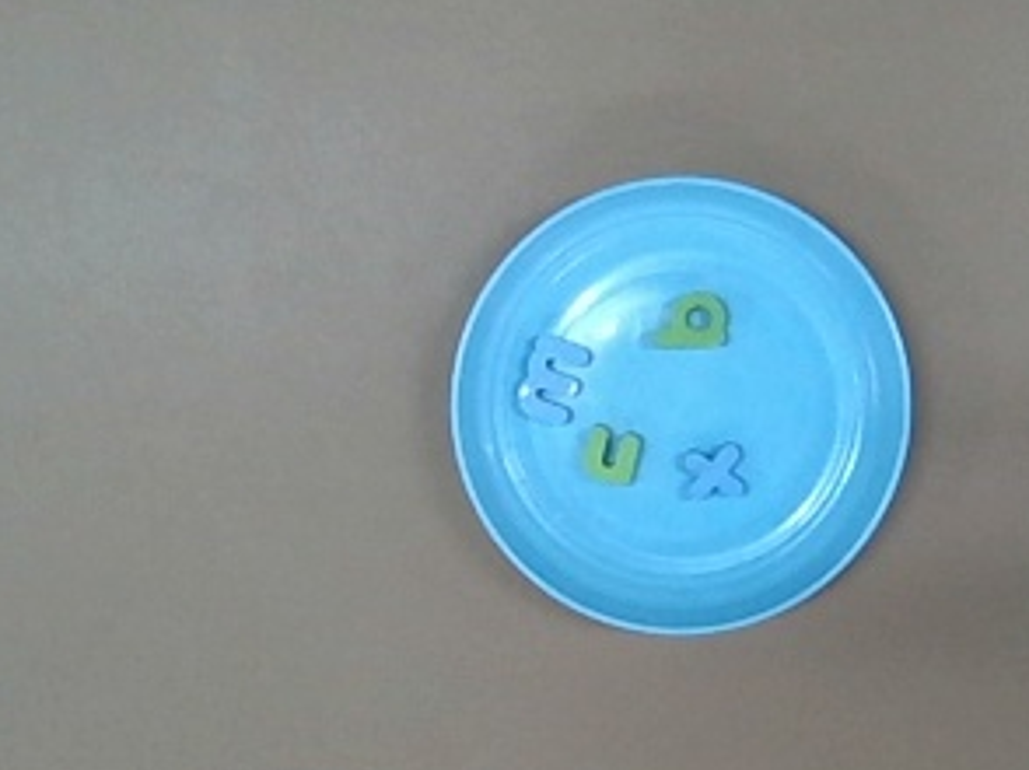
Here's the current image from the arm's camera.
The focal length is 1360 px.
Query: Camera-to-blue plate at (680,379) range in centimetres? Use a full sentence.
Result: The z-distance from the camera to the blue plate at (680,379) is 60.7 centimetres.
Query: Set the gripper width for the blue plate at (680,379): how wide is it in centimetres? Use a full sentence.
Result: The width across the blue plate at (680,379) works out to 19.8 centimetres.
